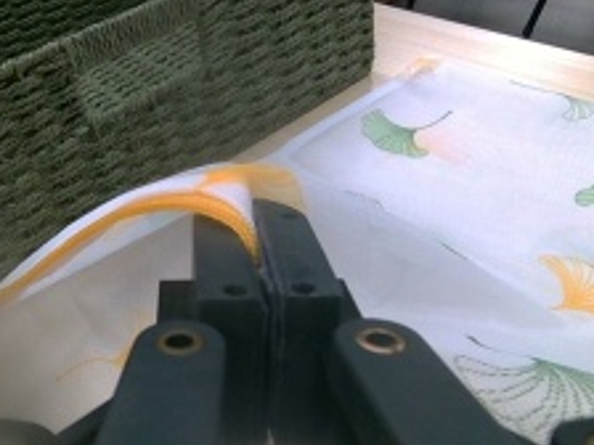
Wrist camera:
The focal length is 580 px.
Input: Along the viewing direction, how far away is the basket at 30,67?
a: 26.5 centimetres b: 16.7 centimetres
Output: a: 26.5 centimetres
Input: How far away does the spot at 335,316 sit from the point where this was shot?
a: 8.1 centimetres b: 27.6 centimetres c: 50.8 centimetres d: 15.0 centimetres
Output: a: 8.1 centimetres
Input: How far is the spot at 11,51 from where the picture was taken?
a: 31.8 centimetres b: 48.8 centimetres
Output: b: 48.8 centimetres
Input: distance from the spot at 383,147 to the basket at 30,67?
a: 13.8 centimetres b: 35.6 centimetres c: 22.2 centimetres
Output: c: 22.2 centimetres
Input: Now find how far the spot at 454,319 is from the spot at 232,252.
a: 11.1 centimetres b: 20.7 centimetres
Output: b: 20.7 centimetres
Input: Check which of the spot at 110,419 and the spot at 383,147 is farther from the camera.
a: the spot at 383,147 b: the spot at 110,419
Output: a: the spot at 383,147
